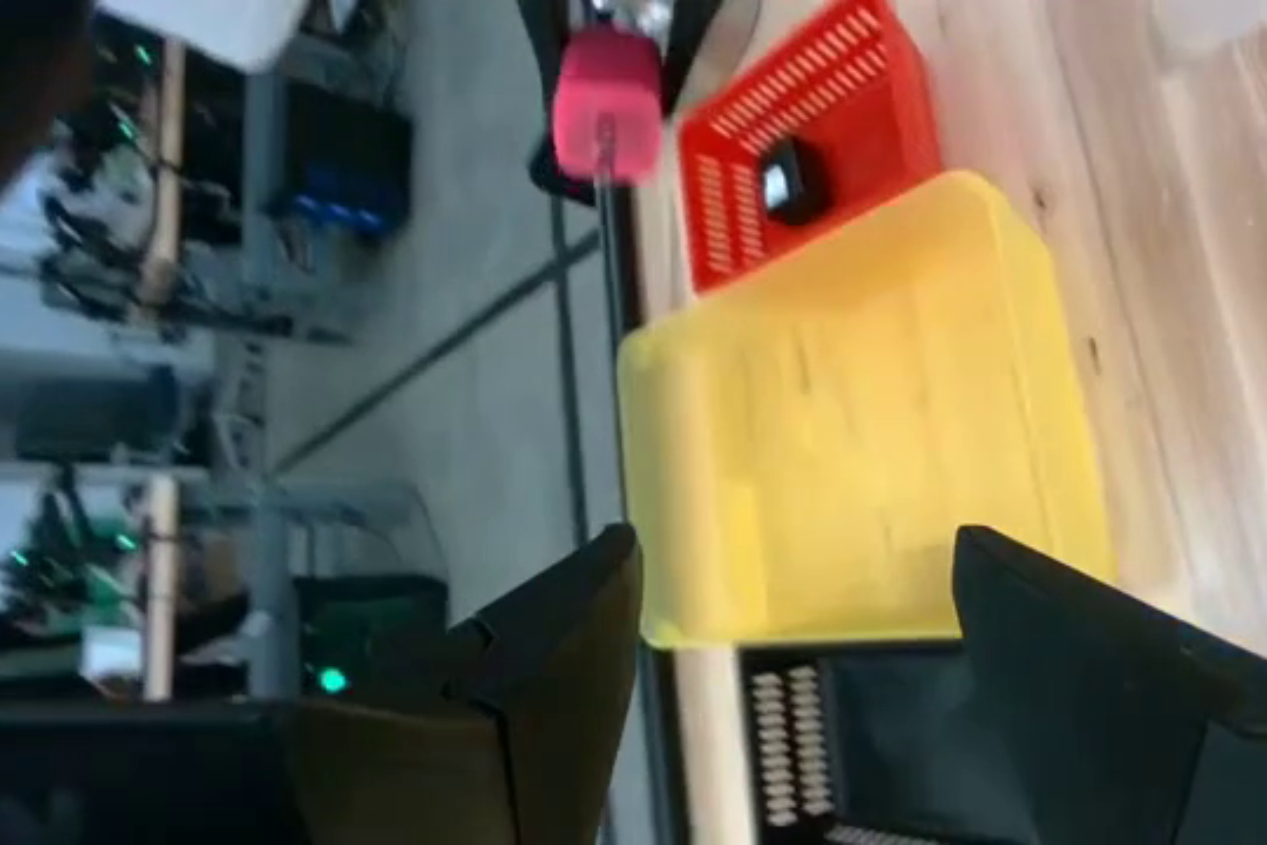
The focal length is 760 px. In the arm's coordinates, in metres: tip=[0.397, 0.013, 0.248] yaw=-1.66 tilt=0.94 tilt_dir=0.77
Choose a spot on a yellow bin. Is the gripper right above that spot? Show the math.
Yellow bin: pixel (852, 402)
Spot straight below the gripper: (1254, 577)
Gap right in the image ≈ -0.178 m
Gap up in the image ≈ 0.097 m
Image right, in the arm's axes = (cos(yaw), sin(yaw)) = (cos(-1.66), sin(-1.66)) = (-0.089, -0.996)
Image up, in the arm's axes = (-sin(yaw), cos(yaw)) = (0.996, -0.089)
Move = gap right × image right + gap up × image up = -0.178 × (-0.089, -0.996) + 0.097 × (0.996, -0.089) = (0.112, 0.169) m
New position = tip + move = (0.397, 0.013) + (0.112, 0.169) = (0.509, 0.182) m
Distance to move = √(0.112² + 0.169²) = 0.203 m
Lined up (within 0.02 m)? 0.203 ≥ 0.02, so no
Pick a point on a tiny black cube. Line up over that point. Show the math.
Tiny black cube: pixel (794, 186)
Spot straight below the gripper: (1254, 577)
Gap right in the image ≈ -0.183 m
Gap up in the image ≈ 0.216 m
Image right, in the arm's axes = (cos(yaw), sin(yaw)) = (cos(-1.66), sin(-1.66)) = (-0.089, -0.996)
Image up, in the arm's axes = (-sin(yaw), cos(yaw)) = (0.996, -0.089)
Move = gap right × image right + gap up × image up = -0.183 × (-0.089, -0.996) + 0.216 × (0.996, -0.089) = (0.231, 0.163) m
New position = tip + move = (0.397, 0.013) + (0.231, 0.163) = (0.628, 0.176) m
Distance to move = √(0.231² + 0.163²) = 0.283 m
Lined up to begin with (within 0.02 m)? 0.283 ≥ 0.02, so no
